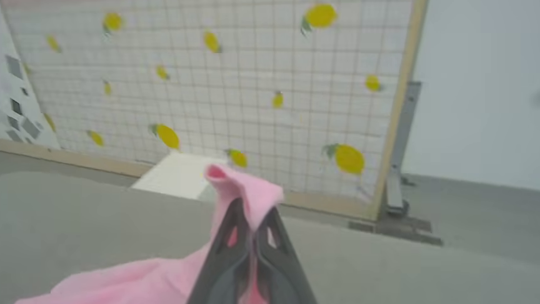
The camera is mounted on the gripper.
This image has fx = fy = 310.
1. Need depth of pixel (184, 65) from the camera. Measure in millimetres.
In camera coordinates, pixel (184, 65) has a depth of 881 mm.
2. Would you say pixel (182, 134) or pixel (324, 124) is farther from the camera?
In terms of distance to the camera, between pixel (182, 134) and pixel (324, 124) the larger belongs to pixel (182, 134).
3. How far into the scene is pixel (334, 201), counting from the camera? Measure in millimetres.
From the lens, pixel (334, 201) is about 937 mm away.
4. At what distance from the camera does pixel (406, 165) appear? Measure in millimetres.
The depth of pixel (406, 165) is 980 mm.
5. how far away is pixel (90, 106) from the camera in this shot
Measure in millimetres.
Along the camera's viewing axis, pixel (90, 106) is 1068 mm out.
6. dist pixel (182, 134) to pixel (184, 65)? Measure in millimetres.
The Euclidean distance from pixel (182, 134) to pixel (184, 65) measures 225 mm.
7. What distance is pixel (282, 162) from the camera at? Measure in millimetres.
Pixel (282, 162) has a depth from the camera of 932 mm.
